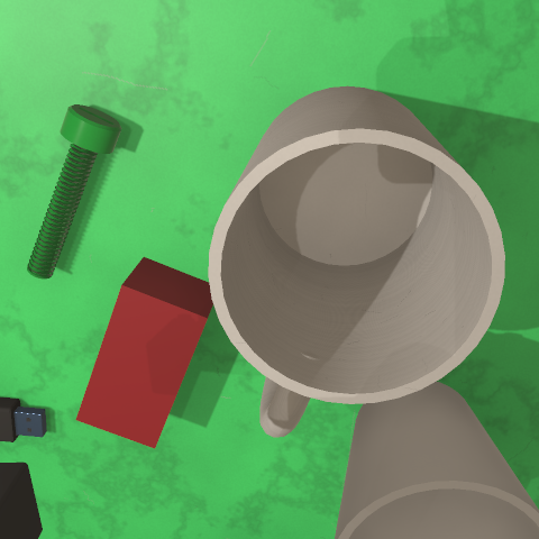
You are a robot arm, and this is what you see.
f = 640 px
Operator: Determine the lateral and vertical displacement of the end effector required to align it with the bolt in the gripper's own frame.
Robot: Left: 8.2 cm / up: 3.1 cm.
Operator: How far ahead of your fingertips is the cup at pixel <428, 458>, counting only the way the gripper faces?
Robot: About 7.9 cm.
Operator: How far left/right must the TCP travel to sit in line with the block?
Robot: Left: 6.1 cm.
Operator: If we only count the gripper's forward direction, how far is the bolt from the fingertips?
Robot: About 13.4 cm.
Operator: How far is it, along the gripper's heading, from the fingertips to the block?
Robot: About 11.7 cm.
